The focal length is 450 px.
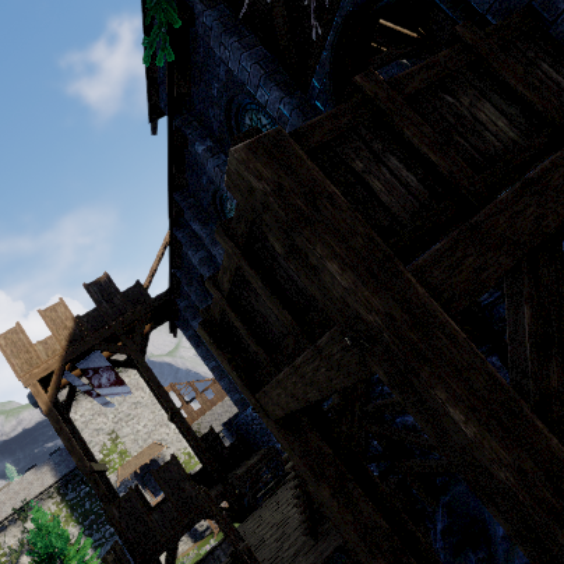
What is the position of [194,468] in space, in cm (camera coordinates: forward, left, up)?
(4821, 972, -2034)

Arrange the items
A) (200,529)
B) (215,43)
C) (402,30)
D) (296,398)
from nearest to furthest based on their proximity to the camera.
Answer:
(296,398) → (215,43) → (402,30) → (200,529)

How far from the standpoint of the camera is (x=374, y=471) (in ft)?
32.8

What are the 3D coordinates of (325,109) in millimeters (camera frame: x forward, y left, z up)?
(6377, -593, 2441)

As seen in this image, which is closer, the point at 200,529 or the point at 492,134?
the point at 492,134

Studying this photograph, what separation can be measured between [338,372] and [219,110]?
742 centimetres

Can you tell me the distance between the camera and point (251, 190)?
2349 millimetres

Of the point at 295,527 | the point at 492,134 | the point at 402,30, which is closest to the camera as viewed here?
the point at 492,134

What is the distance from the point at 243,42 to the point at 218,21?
1.75 feet

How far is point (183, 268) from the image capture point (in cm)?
1686

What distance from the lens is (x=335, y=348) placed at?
2624mm

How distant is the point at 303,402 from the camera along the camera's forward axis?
362 cm

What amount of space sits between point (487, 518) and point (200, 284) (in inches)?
482

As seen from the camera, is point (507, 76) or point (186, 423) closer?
point (507, 76)

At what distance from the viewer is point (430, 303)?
7.24 feet

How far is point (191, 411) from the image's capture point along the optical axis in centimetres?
5247

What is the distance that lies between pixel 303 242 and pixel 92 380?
1836cm

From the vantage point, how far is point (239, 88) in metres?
7.76

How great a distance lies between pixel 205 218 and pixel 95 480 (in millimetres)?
11129

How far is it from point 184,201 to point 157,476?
35.4 feet

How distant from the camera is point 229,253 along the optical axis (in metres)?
3.37

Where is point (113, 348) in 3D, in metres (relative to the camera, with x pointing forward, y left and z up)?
(18.18, 7.06, -2.76)

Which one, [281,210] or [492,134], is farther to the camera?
[492,134]
